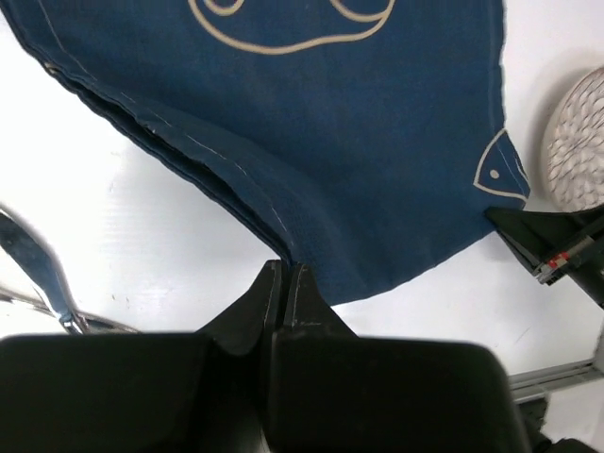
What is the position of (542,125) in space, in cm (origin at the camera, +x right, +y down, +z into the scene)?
(31.8, -13.8, 48.5)

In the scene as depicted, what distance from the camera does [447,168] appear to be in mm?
422

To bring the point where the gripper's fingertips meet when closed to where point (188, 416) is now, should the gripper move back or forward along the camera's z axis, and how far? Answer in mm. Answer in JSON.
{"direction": "back", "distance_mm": 112}

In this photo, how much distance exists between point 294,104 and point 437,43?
17.6 centimetres

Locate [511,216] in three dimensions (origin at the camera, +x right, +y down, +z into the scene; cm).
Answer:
(23.8, -1.5, 41.6)

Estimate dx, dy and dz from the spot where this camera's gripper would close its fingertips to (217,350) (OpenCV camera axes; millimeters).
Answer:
(-3, -3, -108)

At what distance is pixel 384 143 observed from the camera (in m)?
0.383

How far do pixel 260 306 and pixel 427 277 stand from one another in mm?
409

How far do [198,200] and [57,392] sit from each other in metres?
0.312

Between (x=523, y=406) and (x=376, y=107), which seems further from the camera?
(x=523, y=406)

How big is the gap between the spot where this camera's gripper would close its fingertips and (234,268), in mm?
222

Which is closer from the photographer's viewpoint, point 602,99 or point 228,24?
point 228,24

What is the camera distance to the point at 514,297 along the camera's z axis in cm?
55.0

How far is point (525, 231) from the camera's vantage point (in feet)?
1.330

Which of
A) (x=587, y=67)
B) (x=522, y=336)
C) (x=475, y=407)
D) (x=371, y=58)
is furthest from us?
(x=522, y=336)

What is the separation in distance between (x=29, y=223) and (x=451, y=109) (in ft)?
1.379

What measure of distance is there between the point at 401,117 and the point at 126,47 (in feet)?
0.853

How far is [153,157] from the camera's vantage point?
12.12 inches

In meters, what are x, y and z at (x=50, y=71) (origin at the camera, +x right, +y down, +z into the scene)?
(-0.182, -0.115, 0.265)

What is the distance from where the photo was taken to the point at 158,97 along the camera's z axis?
0.967 feet

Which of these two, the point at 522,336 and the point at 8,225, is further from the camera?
the point at 522,336

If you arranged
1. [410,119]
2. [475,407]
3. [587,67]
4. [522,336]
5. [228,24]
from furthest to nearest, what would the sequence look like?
[522,336] → [587,67] → [410,119] → [228,24] → [475,407]

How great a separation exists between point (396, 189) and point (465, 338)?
27.1 cm

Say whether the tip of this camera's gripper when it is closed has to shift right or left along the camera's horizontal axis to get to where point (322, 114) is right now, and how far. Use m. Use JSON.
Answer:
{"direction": "right", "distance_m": 0.025}

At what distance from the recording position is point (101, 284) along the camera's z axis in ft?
1.043

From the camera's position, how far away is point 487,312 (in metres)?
0.534

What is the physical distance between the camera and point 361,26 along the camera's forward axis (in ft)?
1.136
